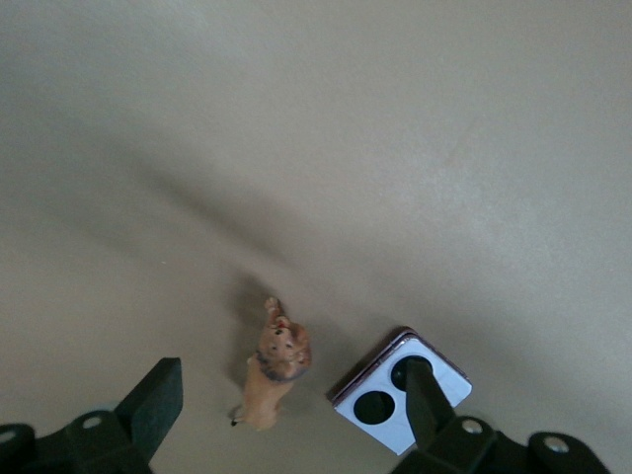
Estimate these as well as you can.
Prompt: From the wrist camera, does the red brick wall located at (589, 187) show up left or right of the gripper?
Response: not in this picture

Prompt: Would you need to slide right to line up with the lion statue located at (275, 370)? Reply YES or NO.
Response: NO

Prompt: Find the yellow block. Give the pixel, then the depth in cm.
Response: not in the image

